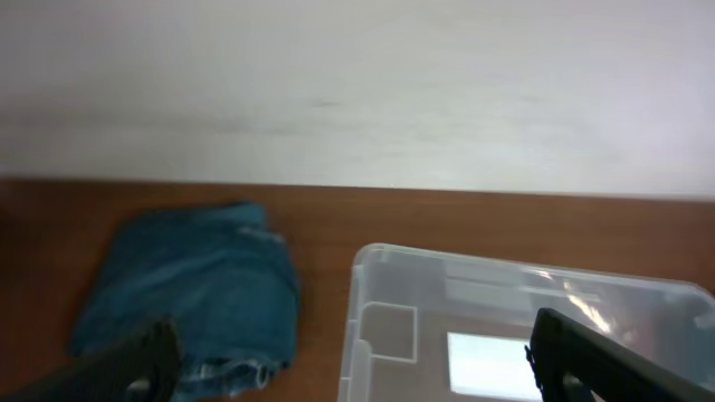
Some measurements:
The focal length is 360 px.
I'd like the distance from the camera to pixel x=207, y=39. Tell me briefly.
The distance from the camera to pixel x=207, y=39 is 394 mm.
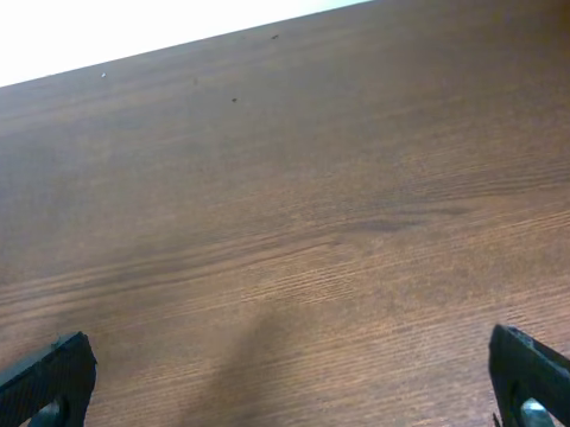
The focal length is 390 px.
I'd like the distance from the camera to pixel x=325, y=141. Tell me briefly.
The distance from the camera to pixel x=325, y=141 is 359 mm.
